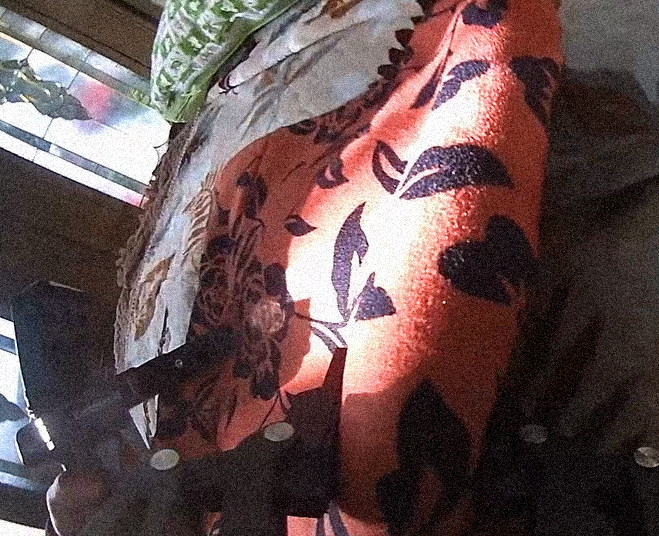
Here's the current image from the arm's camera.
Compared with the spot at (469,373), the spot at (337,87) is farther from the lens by 218 mm.
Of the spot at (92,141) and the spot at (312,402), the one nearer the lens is the spot at (312,402).
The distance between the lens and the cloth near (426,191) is 95 mm.
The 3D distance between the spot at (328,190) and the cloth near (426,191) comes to 65 mm.
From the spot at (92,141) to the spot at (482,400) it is 1154 mm.
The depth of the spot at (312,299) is 147 mm.
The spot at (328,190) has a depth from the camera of 154 mm.
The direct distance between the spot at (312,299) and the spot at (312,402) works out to 55 mm.
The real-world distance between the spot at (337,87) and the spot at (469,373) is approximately 280 mm.
